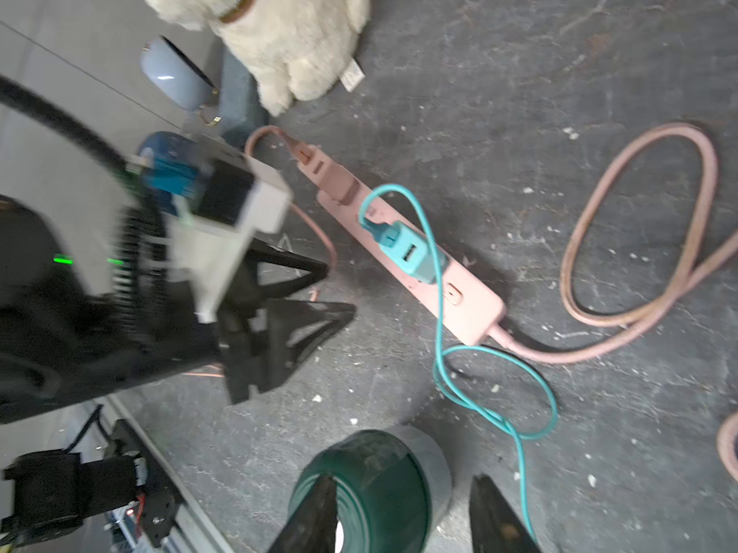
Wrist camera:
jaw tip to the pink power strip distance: 183 mm
